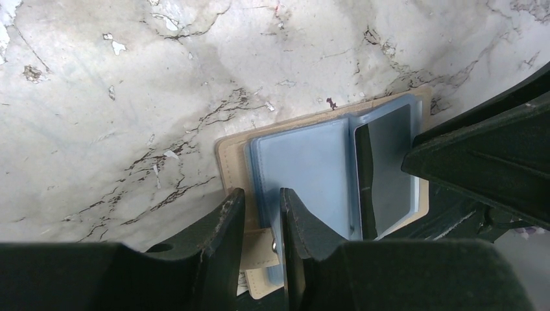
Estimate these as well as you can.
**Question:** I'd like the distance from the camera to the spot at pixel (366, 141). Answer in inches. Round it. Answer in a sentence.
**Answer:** The camera sees the spot at pixel (366, 141) at a depth of 7 inches.

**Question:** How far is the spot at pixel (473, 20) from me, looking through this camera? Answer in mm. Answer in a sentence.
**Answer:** From the viewpoint of this photo, the spot at pixel (473, 20) is 205 millimetres away.

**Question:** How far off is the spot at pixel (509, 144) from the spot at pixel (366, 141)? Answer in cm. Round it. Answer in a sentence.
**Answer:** The direct distance between the spot at pixel (366, 141) and the spot at pixel (509, 144) works out to 7 centimetres.

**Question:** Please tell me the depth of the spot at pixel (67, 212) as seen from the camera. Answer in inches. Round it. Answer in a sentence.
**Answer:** The spot at pixel (67, 212) is at a depth of 5 inches.

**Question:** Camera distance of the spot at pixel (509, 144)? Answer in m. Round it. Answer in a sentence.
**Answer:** The camera is separated from the spot at pixel (509, 144) by 0.14 metres.

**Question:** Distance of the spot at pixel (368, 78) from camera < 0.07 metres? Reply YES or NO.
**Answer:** NO

